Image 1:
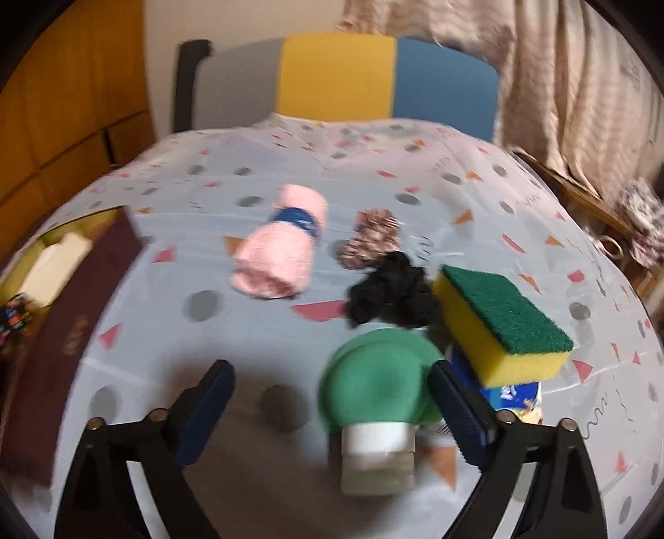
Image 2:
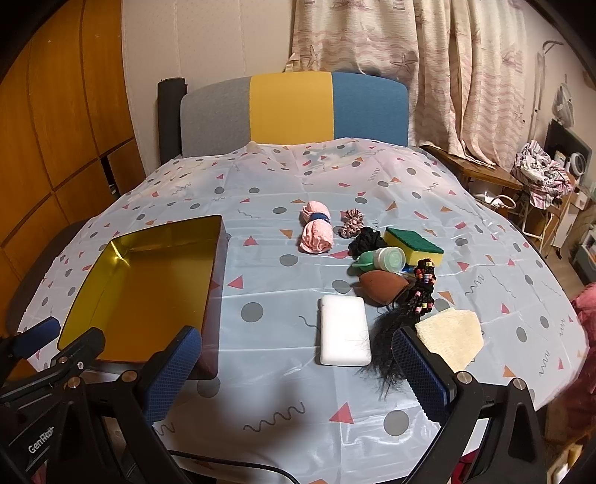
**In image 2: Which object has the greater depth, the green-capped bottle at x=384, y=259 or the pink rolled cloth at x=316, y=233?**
The pink rolled cloth.

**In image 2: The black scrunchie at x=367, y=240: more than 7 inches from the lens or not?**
Yes.

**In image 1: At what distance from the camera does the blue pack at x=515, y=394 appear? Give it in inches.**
Around 4.4 inches.

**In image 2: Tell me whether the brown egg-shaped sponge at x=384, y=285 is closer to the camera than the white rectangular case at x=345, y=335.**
No.

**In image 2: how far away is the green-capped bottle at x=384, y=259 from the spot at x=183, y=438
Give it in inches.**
Around 13.4 inches.

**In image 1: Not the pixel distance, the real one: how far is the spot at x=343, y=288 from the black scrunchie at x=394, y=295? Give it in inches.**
Around 2.1 inches.

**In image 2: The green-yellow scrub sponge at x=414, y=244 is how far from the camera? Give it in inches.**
Around 12.7 inches.

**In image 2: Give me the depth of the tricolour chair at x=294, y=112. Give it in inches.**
Around 34.0 inches.

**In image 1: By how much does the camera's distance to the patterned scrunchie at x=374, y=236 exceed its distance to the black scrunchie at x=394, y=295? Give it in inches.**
Around 2.2 inches.

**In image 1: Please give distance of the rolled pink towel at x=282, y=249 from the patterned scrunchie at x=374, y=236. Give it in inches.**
Around 3.2 inches.

